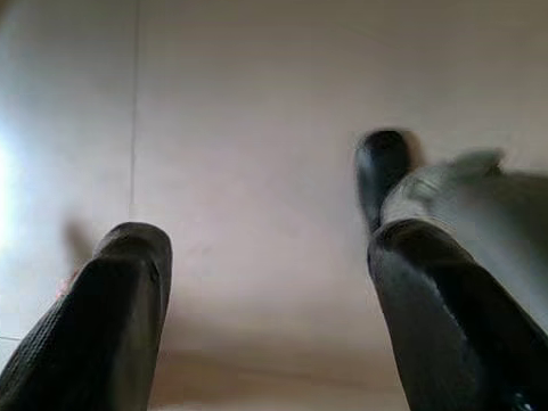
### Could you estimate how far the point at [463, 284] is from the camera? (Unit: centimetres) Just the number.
7.2

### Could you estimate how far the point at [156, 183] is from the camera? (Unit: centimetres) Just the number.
61.5

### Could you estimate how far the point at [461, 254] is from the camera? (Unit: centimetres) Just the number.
8.1

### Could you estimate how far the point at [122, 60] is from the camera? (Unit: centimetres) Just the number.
59.0

